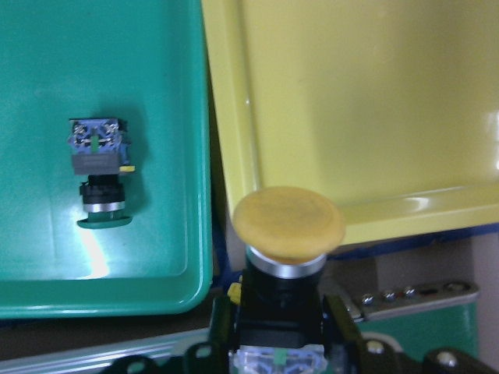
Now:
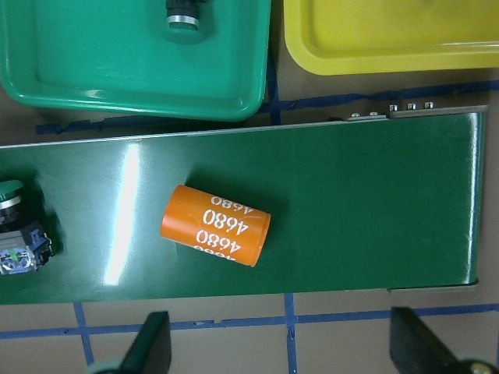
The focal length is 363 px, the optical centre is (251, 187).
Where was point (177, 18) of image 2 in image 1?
[96, 207]
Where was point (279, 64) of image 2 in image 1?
[228, 231]
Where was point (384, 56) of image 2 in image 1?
[350, 226]
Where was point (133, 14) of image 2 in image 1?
[43, 190]
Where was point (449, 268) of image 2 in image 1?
out of view
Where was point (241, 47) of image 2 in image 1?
[180, 218]
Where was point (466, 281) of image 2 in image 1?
out of view
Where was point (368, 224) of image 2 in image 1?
out of view
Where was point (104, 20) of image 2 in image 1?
[6, 200]
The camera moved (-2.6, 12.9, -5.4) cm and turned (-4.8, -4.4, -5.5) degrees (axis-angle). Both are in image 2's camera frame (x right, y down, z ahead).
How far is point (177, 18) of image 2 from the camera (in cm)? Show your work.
Same point in image 1: (96, 207)
Lens distortion: small
Corrected for the turn = (96, 207) rotated by (4.8, 4.4, 5.5) degrees = (128, 163)
Parallax in y = 163 - 18 = 145 px
Pixels from centre = 163 - 187 = -24 px
Depth = (focal length · move down - pixels from centre · move ahead) / parallax = (363 · 12.9 - (-24) · (-5.4)) / 145 = (4682.7 - 129.6) / 145 = 4553.1 / 145 = 31.4 cm
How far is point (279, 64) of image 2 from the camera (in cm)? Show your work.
Same point in image 1: (228, 231)
Lens distortion: small
Corrected for the turn = (228, 231) rotated by (4.8, 4.4, 5.5) degrees = (253, 199)
Parallax in y = 199 - 64 = 135 px
Pixels from centre = 199 - 187 = 12 px
Depth = (focal length · move down - pixels from centre · move ahead) / parallax = (363 · 12.9 - 12 · (-5.4)) / 135 = (4682.7 - (-64.8)) / 135 = 4747.5 / 135 = 35.2 cm
